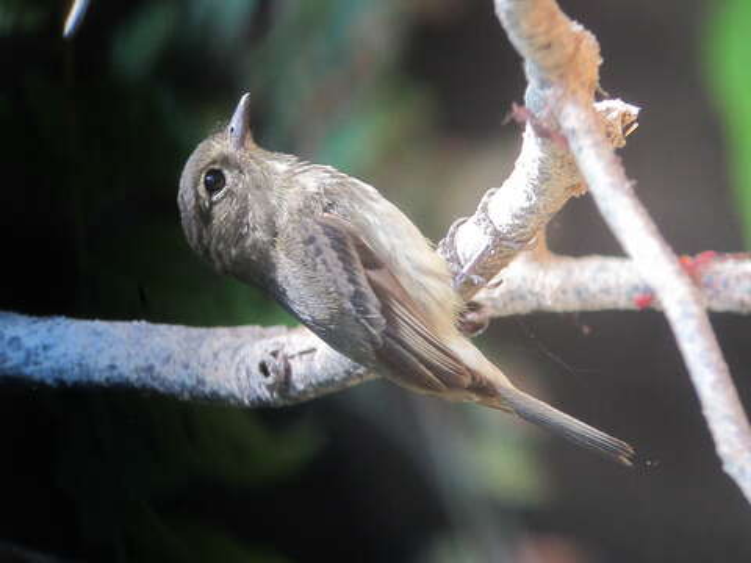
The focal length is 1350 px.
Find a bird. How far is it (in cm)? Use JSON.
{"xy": [348, 272], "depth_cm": 28.1}
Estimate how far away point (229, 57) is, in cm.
30.4
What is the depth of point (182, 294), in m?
0.321
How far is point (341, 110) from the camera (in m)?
0.288
